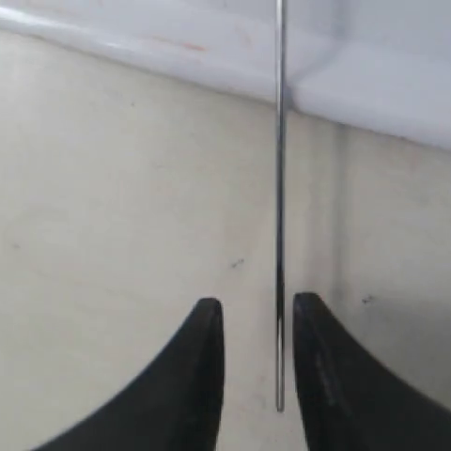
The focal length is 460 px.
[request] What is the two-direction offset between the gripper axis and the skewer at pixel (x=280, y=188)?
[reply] Move 0.7 cm to the right and 3.2 cm up.
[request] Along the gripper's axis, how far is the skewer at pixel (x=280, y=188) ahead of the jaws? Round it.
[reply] 1 inch.
